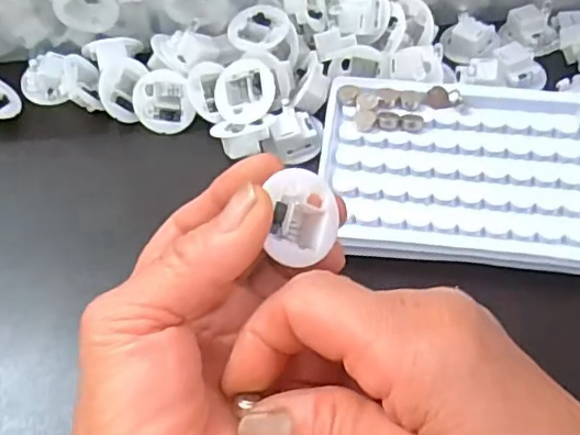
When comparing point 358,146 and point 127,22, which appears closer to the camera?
point 358,146

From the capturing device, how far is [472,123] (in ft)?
1.06

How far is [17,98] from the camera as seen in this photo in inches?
14.19

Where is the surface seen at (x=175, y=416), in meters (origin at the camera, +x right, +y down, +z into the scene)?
(-0.034, 0.059, 0.194)

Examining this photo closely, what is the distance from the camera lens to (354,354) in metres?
0.18

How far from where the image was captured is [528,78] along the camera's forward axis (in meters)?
0.34

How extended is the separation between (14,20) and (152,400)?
25.3cm

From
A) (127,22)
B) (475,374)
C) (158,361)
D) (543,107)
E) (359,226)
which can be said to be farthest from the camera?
(127,22)

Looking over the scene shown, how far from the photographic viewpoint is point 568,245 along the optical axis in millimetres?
282

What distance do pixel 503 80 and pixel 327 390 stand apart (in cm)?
21.7

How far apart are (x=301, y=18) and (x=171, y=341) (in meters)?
0.21

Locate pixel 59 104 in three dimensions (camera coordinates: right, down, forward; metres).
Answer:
(-0.127, -0.062, 0.362)

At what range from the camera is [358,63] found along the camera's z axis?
1.133ft

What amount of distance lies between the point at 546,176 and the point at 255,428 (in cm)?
18.5

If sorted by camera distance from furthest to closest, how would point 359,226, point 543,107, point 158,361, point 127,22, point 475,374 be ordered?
point 127,22
point 543,107
point 359,226
point 158,361
point 475,374

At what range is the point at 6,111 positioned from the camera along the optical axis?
0.35 m

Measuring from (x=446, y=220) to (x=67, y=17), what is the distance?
226 millimetres

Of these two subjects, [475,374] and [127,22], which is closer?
[475,374]

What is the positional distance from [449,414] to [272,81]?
210 mm

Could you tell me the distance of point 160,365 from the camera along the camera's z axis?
0.643ft

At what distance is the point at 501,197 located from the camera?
0.30 metres

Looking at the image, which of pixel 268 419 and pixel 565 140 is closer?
pixel 268 419

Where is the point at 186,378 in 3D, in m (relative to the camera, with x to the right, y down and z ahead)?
(-0.032, 0.049, 0.200)
